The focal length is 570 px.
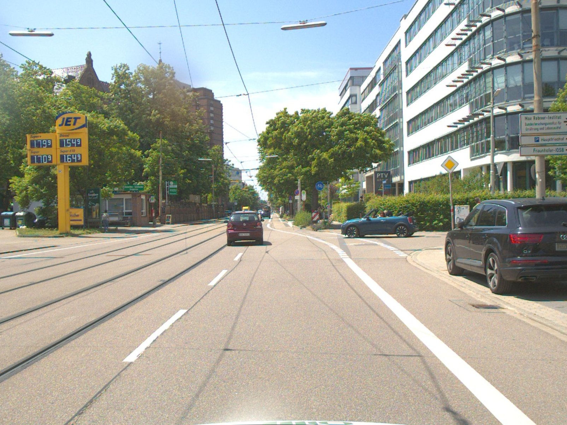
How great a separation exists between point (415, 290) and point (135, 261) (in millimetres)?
10664

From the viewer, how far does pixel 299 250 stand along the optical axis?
856 inches

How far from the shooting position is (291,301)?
1004cm

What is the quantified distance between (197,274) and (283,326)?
6858 millimetres

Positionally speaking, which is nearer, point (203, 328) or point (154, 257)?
point (203, 328)

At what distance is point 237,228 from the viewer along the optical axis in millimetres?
24372

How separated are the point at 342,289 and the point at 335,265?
487 centimetres

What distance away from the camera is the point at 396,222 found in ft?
92.0

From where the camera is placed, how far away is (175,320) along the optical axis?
8213 millimetres

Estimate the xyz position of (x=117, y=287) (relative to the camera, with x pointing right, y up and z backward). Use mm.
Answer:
(-3557, -1525, -12242)

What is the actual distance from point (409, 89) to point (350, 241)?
38647 mm

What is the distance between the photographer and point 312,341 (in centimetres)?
698

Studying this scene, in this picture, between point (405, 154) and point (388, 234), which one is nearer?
point (388, 234)

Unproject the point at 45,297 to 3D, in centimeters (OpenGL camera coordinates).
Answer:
(-454, -155, -1085)

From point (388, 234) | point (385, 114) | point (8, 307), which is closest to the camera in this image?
point (8, 307)

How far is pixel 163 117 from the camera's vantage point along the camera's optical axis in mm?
79112

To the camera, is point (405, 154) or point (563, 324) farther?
point (405, 154)

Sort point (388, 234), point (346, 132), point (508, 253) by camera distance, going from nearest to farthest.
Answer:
point (508, 253) → point (388, 234) → point (346, 132)

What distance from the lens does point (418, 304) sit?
32.5 ft

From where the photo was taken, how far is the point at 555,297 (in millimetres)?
10121

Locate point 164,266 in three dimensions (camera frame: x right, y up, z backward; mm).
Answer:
(-3478, -1511, -16737)

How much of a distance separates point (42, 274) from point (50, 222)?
116 feet

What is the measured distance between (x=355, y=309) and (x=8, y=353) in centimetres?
518
